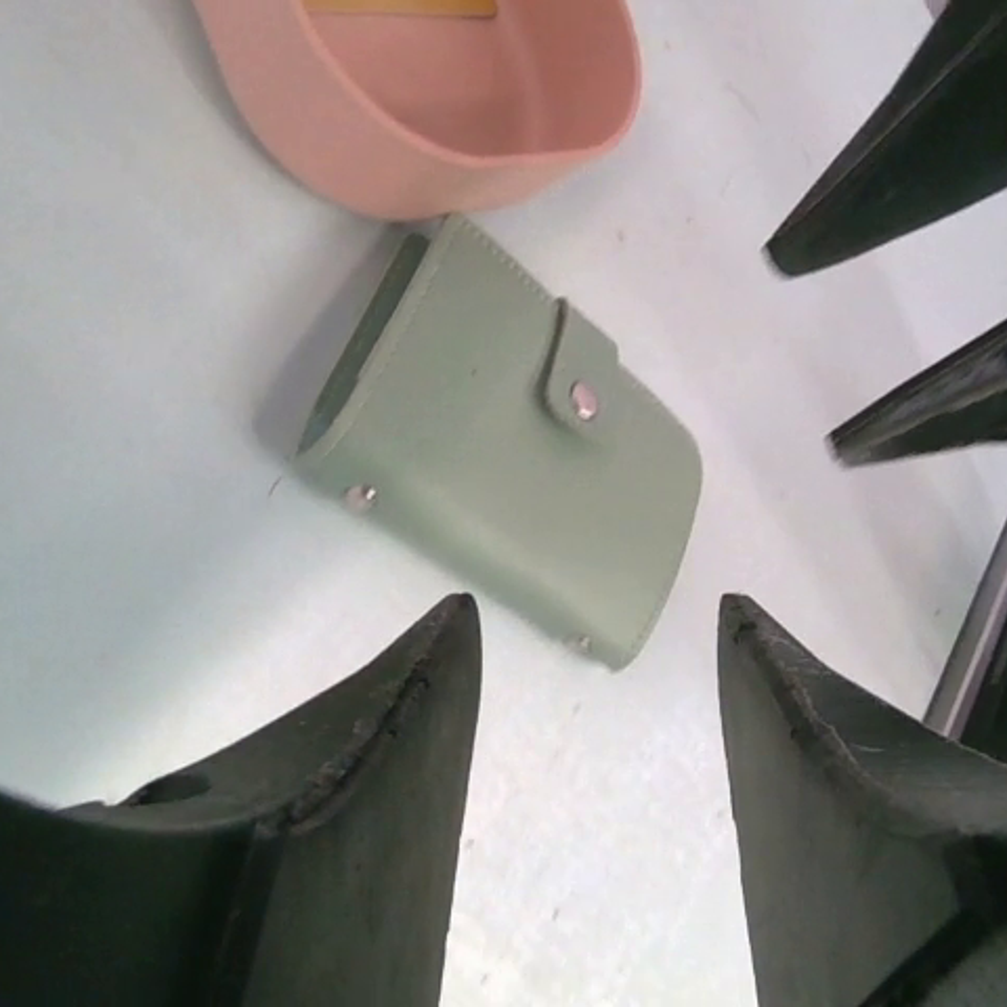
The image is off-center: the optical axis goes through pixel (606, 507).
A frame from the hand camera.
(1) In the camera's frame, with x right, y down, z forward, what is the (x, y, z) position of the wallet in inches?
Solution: -1.1, -0.6, 8.6
